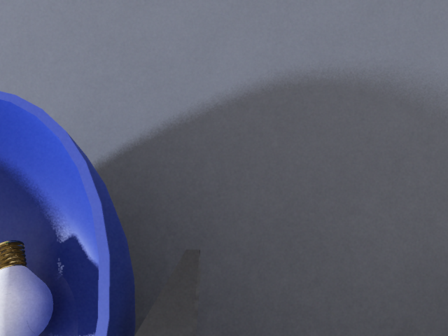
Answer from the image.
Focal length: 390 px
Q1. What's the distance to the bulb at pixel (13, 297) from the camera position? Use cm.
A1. 14.2cm from the camera.

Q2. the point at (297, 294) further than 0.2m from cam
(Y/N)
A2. N.

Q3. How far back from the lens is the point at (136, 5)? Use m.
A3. The camera is 0.238m from the point at (136, 5).

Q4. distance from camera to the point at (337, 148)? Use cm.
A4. Somewhere near 16.4cm.

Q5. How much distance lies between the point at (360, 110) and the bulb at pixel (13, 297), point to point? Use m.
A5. They're about 0.157m apart.

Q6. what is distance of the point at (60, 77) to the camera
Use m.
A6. The point at (60, 77) sits about 0.229m away.

